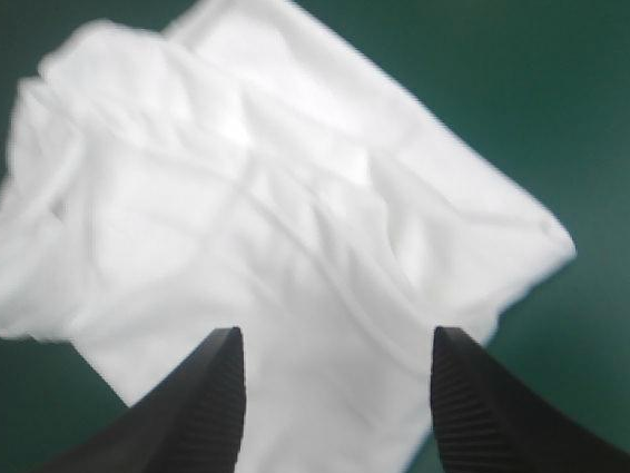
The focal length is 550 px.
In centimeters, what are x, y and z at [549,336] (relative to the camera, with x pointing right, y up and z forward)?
(9.3, -4.0, 21.8)

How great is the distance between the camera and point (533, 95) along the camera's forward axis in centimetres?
23.8

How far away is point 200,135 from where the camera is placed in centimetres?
27.5

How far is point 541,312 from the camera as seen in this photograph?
0.221m

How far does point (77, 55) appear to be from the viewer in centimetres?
28.2

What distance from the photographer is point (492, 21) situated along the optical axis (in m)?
0.255

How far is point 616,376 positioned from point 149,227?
0.215 m

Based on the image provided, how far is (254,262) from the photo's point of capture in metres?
0.262

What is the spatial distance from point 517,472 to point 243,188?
211 mm

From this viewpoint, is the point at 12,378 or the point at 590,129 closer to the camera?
the point at 590,129

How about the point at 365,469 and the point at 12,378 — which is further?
the point at 12,378

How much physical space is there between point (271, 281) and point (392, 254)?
59mm

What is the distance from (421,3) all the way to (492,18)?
0.115 ft

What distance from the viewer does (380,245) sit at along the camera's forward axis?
0.800 feet

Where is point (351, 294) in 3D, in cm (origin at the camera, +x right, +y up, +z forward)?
(1.6, -2.6, 24.5)

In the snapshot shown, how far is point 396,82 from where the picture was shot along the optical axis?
26.2cm

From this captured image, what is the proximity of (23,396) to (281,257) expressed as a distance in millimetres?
185

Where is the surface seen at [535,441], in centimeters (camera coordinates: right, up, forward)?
(3.0, -2.8, 7.5)

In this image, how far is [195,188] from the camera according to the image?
0.274 metres

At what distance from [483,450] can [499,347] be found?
14.7cm

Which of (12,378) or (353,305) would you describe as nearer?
(353,305)
